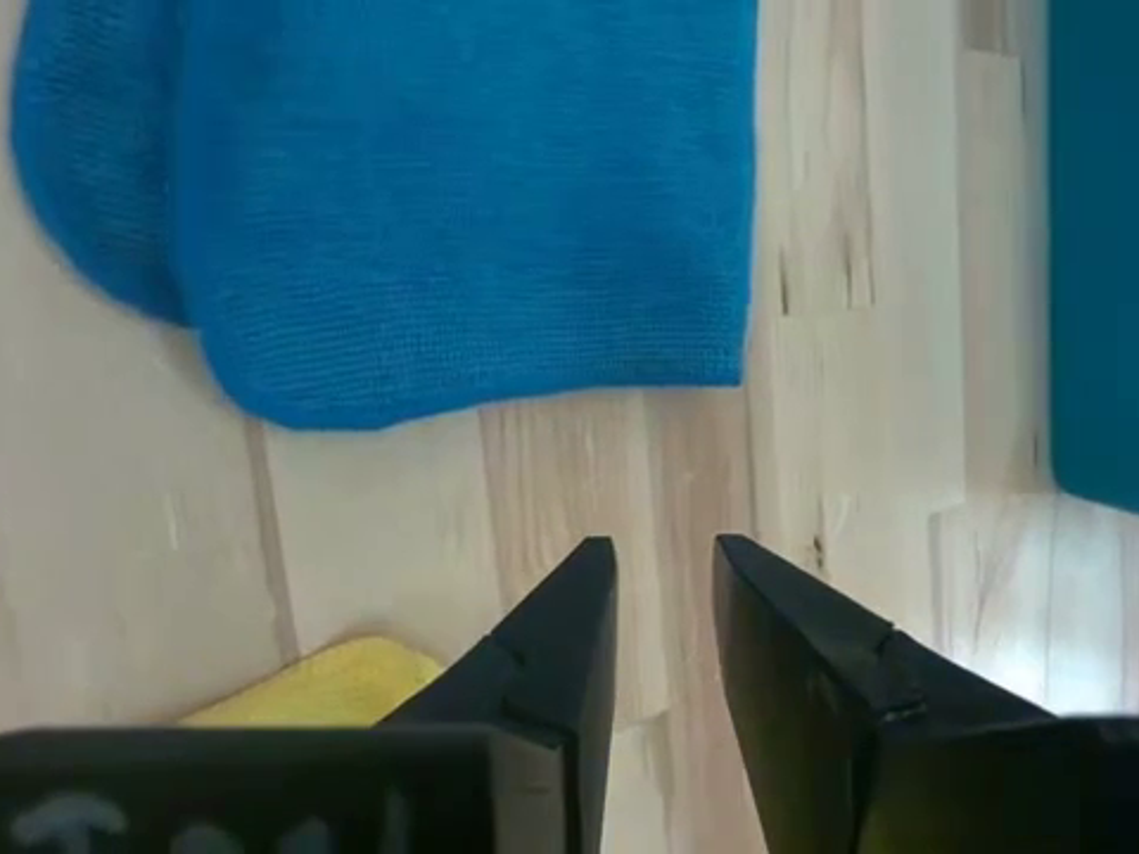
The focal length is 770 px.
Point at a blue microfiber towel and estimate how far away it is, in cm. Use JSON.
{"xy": [468, 162], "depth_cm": 16.2}
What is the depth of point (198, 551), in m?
0.144
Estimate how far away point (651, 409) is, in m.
0.195
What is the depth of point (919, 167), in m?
0.242
